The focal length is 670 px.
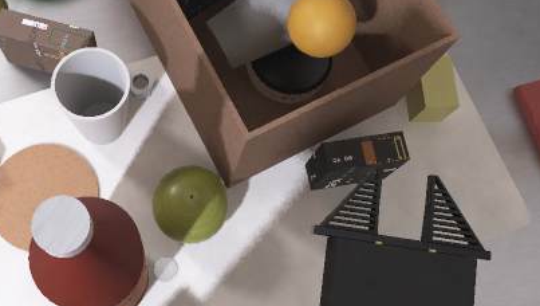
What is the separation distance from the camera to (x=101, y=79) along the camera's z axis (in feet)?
2.05

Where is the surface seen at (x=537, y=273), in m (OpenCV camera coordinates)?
(0.260, 0.115, 0.695)

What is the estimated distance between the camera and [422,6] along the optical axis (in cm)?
57.7

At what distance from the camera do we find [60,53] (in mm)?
613

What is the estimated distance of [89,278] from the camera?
0.41 m

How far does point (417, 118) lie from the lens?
70.6 cm

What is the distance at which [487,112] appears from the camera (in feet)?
2.41

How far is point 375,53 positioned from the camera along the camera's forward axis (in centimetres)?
69.3

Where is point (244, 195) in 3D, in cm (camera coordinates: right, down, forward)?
(-2.6, 4.1, 67.1)

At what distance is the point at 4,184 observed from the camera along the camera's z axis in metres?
0.64

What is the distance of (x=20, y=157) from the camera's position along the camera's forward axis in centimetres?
64.4
